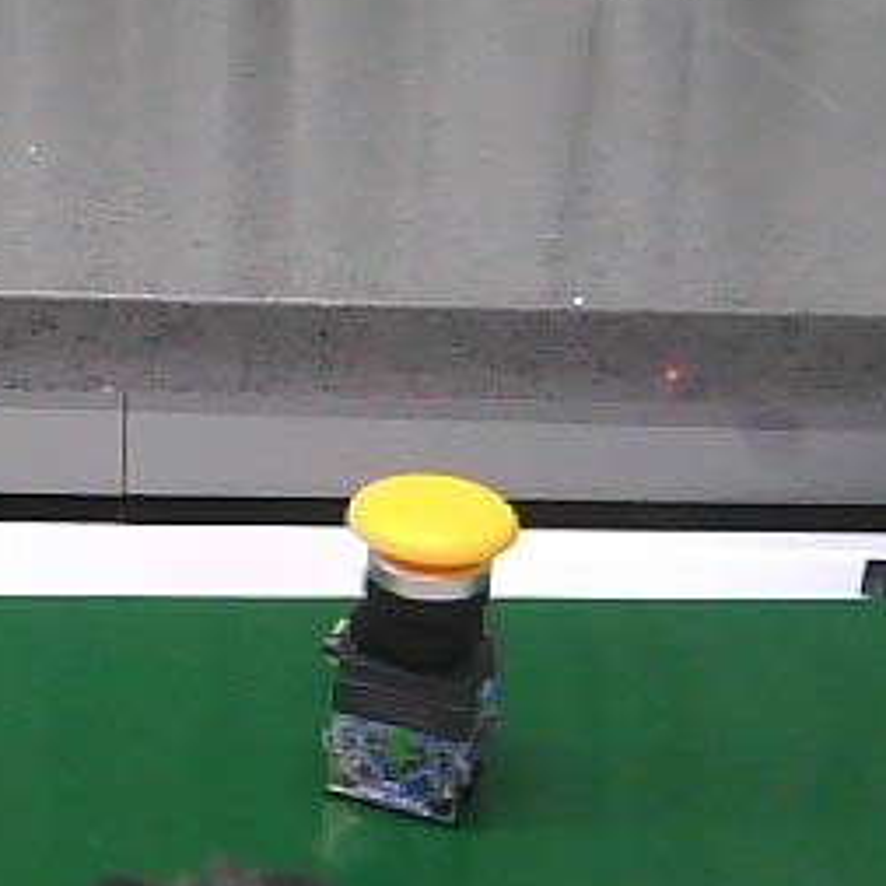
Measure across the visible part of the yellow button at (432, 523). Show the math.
True size ≈ 3.6 cm
Edges: (351, 523), (516, 523)
Size in the image = 516 - 351 = 165 px
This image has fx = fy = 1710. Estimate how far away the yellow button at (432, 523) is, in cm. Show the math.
Depth = focal length · true size / size in the image = 1710 · 3.6 / 165 = 37.3 cm
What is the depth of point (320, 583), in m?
0.64
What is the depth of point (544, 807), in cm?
41.1
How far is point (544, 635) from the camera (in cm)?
47.9
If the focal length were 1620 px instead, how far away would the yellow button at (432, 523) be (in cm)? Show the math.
Depth = focal length · true size / size in the image = 1620 · 3.6 / 165 = 35.3 cm
